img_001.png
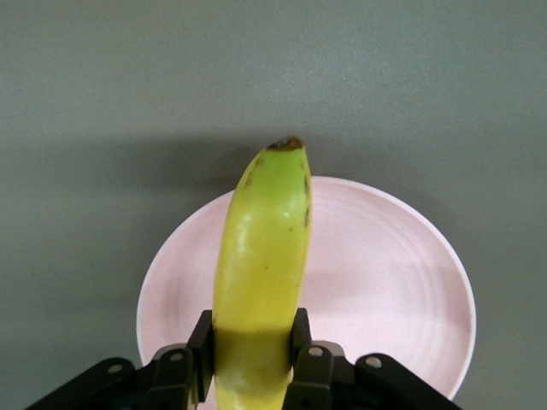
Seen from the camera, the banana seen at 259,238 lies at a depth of 12.0 cm.
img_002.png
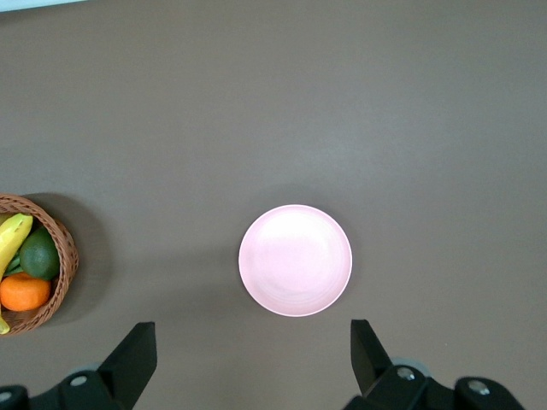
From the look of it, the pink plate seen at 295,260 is 59.2 cm from the camera.
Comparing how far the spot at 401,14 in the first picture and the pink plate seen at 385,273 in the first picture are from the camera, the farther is the pink plate seen at 385,273 in the first picture.
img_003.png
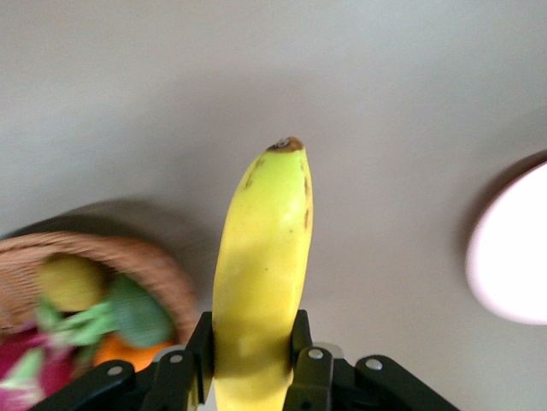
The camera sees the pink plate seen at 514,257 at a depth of 34.8 cm.
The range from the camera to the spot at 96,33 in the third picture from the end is 17.7 cm.
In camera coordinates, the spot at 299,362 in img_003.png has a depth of 11.2 cm.
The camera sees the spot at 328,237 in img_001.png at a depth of 19.6 cm.
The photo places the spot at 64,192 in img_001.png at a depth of 20.0 cm.
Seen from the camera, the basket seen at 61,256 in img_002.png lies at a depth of 54.8 cm.
